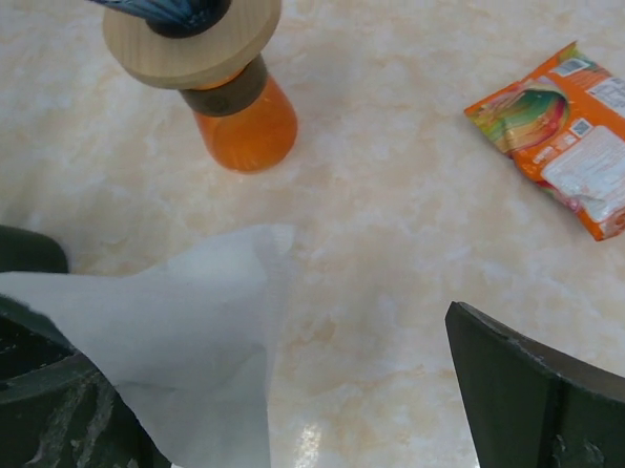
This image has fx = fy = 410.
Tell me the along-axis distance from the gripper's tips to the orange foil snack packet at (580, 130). Estimated 200 mm.
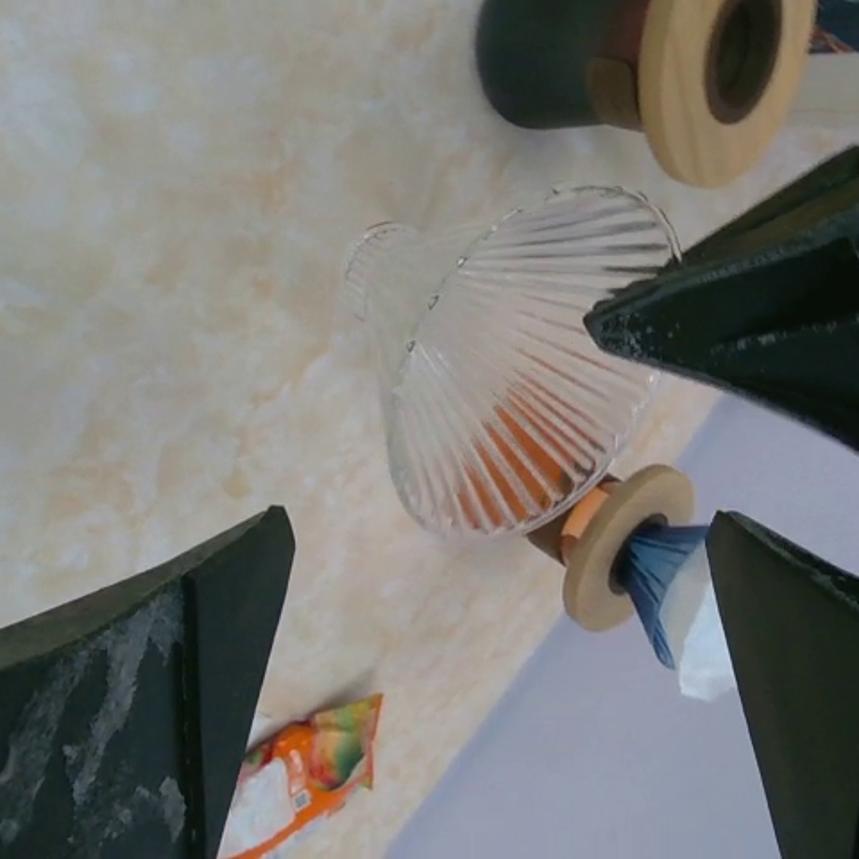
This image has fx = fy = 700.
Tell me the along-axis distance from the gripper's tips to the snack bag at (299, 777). Estimated 51 mm.
